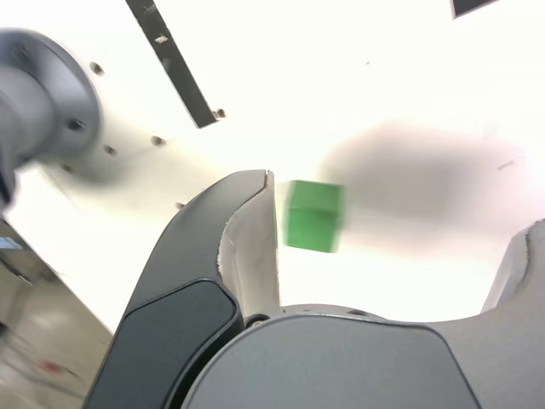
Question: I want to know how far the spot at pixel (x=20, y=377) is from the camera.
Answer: 250.3 centimeters.

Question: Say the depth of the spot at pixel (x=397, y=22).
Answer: 20.3 centimeters.

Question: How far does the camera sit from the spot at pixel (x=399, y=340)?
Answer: 5.5 centimeters.

